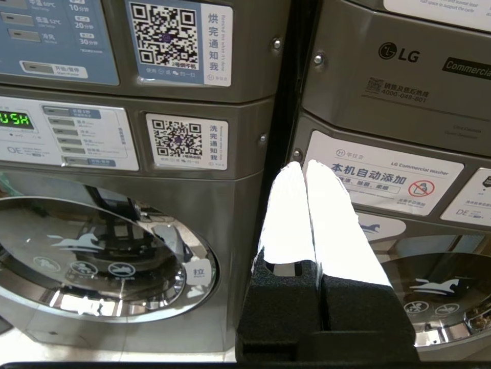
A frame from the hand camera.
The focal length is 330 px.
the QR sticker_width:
10.2 cm
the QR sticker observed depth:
44.0 cm
